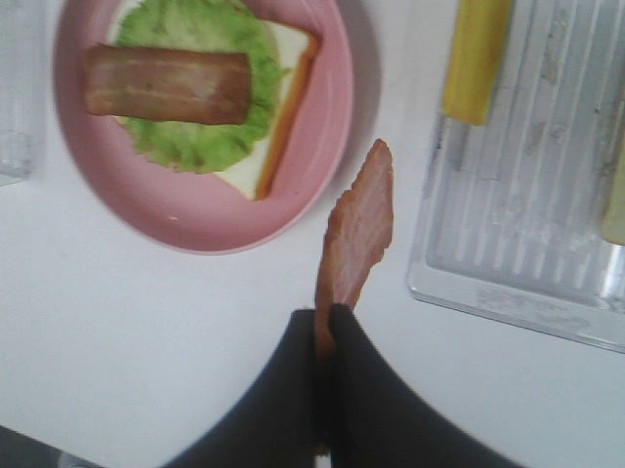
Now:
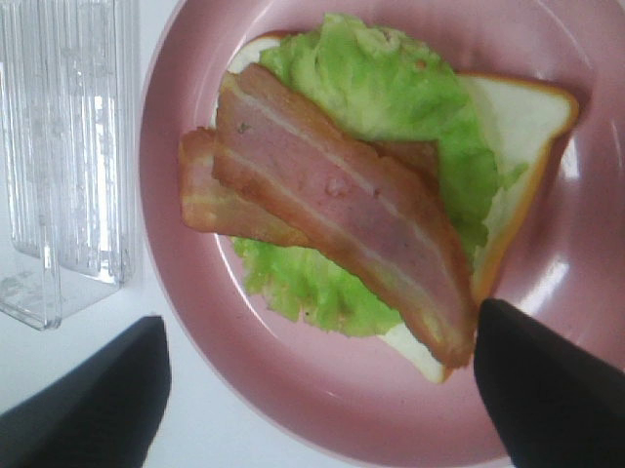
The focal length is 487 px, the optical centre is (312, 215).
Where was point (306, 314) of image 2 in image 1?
[174, 168]
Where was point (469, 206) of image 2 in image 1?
[264, 90]
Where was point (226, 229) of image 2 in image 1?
[119, 112]
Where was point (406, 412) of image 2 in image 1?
[236, 227]
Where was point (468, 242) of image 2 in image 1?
[265, 115]
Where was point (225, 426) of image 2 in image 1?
[112, 272]
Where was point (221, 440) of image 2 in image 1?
[109, 283]
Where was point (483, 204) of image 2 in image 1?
[271, 89]
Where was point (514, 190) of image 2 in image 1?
[285, 82]
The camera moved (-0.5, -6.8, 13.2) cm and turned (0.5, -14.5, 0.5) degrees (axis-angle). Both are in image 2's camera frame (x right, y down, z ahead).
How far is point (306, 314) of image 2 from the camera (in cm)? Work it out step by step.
Same point in image 1: (174, 168)
Lens distortion: small
With the camera's turn undone = (174, 168) rotated by (-0.5, 14.5, -0.5) degrees = (300, 175)
Parallax in y = 175 - 314 = -139 px
Pixels from centre = 175 - 215 = -40 px
Depth = (focal length · move down - pixels from centre · move ahead) / parallax = (487 · (-6.8) - (-40) · 13.2) / (-139) = (-3311.6 - (-528)) / (-139) = -2783.6 / (-139) = 20.0 cm
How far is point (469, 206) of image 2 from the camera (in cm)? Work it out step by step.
Same point in image 1: (264, 90)
Lens distortion: small
With the camera's turn undone = (264, 90) rotated by (-0.5, 14.5, -0.5) degrees = (387, 94)
Parallax in y = 94 - 206 = -112 px
Pixels from centre = 94 - 215 = -121 px
Depth = (focal length · move down - pixels from centre · move ahead) / parallax = (487 · (-6.8) - (-121) · 13.2) / (-112) = (-3311.6 - (-1597.2)) / (-112) = -1714.4 / (-112) = 15.3 cm
